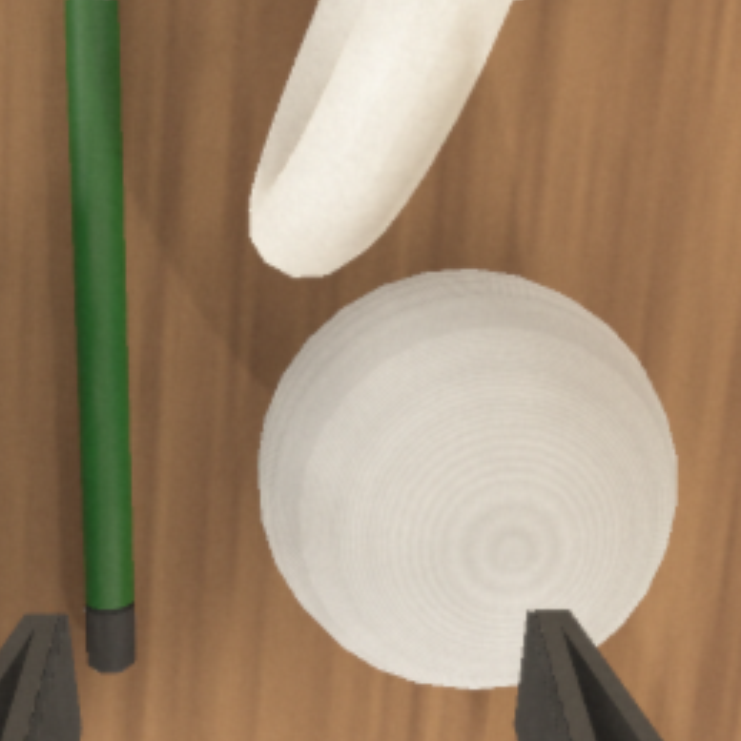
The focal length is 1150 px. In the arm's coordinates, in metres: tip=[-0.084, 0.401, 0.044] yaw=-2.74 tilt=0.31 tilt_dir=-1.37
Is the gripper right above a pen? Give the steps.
Pen: at (101, 310)
Going straight down, the gripper lands at: (283, 559)
Gap right in the image ≈ -0.026 m
Gap up in the image ≈ 0.028 m
Image right, in the arm's axes = (cos(yaw), sin(yaw)) = (cos(-2.74), sin(-2.74)) = (-0.920, -0.391)
Image up, in the arm's axes = (-sin(yaw), cos(yaw)) = (0.391, -0.920)
Move = gap right × image right + gap up × image up = -0.026 × (-0.920, -0.391) + 0.028 × (0.391, -0.920) = (0.035, -0.016) m
Goal = tip + move = (-0.084, 0.401) + (0.035, -0.016) = (-0.049, 0.385) m
Distance to move = √(0.035² + (-0.016)²) = 0.038 m
Lined up (within 0.02 m)? 0.038 ≥ 0.02, so no
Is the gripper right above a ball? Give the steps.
Ball: at (464, 473)
Going straight down, the gripper lands at: (283, 559)
Gap right in the image ≈ 0.020 m
Gap up in the image ≈ 0.016 m
Image right, in the arm's axes = (cos(yaw), sin(yaw)) = (cos(-2.74), sin(-2.74)) = (-0.920, -0.391)
Image up, in the arm's axes = (-sin(yaw), cos(yaw)) = (0.391, -0.920)
Move = gap right × image right + gap up × image up = 0.020 × (-0.920, -0.391) + 0.016 × (0.391, -0.920) = (-0.012, -0.023) m
Goal = tip + move = (-0.084, 0.401) + (-0.012, -0.023) = (-0.096, 0.378) m
Distance to move = √((-0.012)² + (-0.023)²) = 0.026 m
Lined up (within 0.02 m)? 0.026 ≥ 0.02, so no
